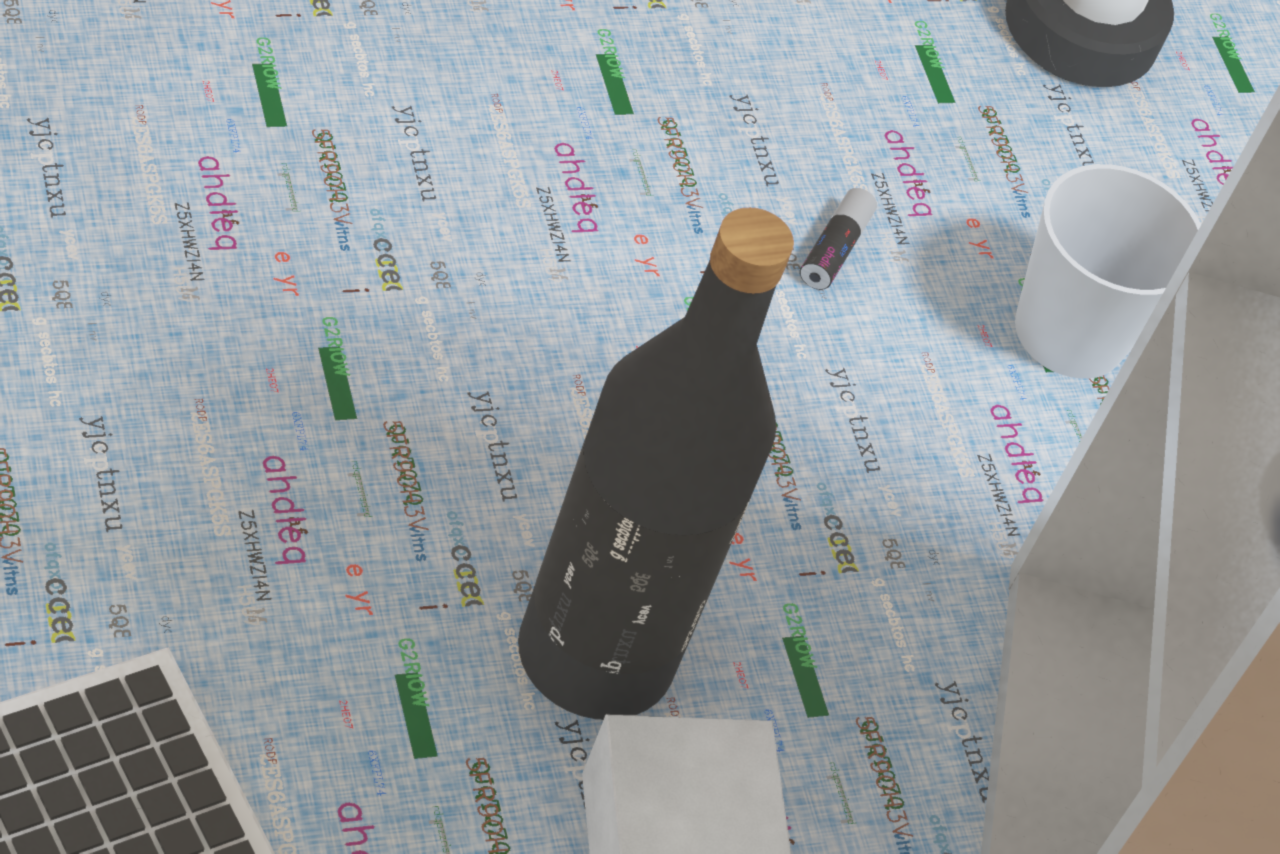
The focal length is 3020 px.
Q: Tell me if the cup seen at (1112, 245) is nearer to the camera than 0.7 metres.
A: No.
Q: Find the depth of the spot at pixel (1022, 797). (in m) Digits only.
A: 1.40
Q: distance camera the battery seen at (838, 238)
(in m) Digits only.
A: 1.58
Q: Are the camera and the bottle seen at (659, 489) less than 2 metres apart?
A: Yes.
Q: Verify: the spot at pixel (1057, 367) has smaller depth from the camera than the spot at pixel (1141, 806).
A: No.
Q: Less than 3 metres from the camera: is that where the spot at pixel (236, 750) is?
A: Yes.
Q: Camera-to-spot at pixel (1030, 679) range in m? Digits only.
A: 1.44
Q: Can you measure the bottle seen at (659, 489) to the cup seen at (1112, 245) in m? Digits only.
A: 0.44
